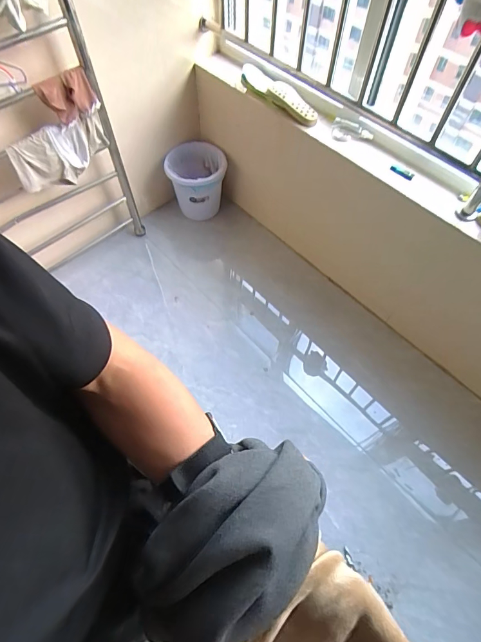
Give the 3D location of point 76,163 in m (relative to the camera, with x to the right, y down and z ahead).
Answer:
(-0.569, -0.549, 1.269)

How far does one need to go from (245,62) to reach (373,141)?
22.92 inches

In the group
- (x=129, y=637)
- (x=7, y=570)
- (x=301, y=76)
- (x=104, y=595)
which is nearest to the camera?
(x=7, y=570)

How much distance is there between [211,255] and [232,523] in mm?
1644

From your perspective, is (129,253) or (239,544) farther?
(129,253)

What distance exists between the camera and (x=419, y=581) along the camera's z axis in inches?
41.97

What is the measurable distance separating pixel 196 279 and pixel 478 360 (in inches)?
45.46

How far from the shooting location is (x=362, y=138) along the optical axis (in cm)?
121.3

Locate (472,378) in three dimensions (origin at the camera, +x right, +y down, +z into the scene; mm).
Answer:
(845, 207, 1357)

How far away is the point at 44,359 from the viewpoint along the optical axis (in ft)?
0.849

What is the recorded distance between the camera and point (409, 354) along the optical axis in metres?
1.494

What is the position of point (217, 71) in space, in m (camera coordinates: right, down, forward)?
(-0.092, -0.989, 1.452)

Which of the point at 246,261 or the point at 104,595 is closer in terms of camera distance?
the point at 104,595

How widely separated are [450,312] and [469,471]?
0.643 m

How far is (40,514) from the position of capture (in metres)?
0.241

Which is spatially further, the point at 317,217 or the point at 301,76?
the point at 317,217

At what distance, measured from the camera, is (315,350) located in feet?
7.824

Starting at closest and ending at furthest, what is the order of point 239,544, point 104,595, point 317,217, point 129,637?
point 239,544 → point 104,595 → point 129,637 → point 317,217

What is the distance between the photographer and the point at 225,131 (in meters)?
1.615

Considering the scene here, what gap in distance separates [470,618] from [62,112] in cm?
190.9

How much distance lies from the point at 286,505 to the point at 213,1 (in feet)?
5.727

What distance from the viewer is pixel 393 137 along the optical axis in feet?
3.729

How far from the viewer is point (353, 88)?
1216mm
